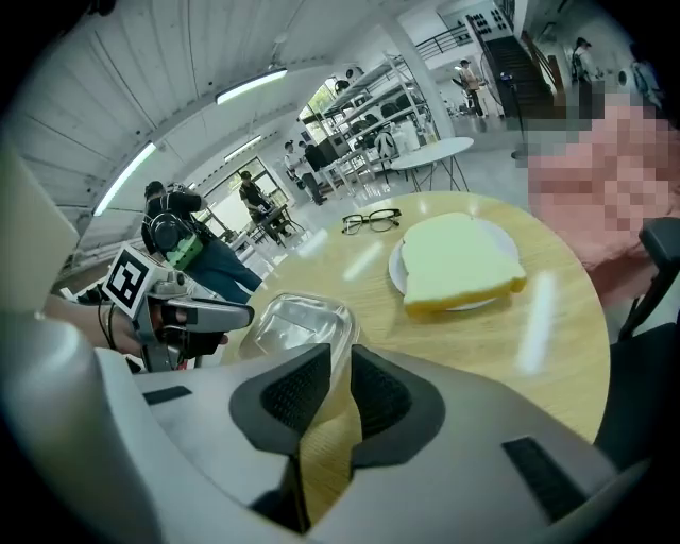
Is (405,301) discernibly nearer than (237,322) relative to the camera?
Yes

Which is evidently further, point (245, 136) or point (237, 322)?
point (245, 136)

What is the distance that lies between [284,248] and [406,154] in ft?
9.346

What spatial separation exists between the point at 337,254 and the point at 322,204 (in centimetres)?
390.0

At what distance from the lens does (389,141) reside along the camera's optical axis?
1.971 m

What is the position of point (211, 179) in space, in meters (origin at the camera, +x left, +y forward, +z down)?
(4.009, 3.790, -2.690)

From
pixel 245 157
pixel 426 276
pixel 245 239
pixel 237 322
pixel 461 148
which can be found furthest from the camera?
pixel 245 157

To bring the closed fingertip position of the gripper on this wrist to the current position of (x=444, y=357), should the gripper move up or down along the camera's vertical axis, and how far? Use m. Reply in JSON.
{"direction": "down", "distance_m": 0.024}

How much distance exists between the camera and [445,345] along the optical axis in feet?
0.379

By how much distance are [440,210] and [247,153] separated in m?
5.931

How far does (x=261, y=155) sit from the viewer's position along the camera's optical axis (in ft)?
13.611

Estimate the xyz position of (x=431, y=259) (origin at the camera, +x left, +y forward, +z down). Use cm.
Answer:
(-9.3, 15.3, -0.6)

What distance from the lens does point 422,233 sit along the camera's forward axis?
0.188 meters

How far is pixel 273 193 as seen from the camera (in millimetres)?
4765

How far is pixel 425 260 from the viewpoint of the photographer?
156mm

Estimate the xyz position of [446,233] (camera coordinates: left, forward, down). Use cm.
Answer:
(-12.3, 16.5, -3.8)

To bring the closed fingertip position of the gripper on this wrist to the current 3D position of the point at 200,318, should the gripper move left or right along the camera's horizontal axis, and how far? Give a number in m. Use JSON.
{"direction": "left", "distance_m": 0.150}

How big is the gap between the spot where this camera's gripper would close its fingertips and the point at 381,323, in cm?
8.1

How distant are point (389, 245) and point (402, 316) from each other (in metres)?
0.129

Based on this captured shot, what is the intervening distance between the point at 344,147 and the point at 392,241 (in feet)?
10.847

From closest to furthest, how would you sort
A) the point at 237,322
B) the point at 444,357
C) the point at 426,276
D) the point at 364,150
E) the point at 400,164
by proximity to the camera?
the point at 444,357
the point at 426,276
the point at 237,322
the point at 400,164
the point at 364,150

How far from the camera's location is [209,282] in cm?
115.4

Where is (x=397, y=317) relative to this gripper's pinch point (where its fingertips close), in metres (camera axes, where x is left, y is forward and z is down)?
(-0.068, 0.056, 0.002)

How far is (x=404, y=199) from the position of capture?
0.342 meters

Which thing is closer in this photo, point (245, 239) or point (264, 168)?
point (245, 239)

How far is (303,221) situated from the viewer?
3711 mm

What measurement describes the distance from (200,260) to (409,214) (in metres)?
1.498
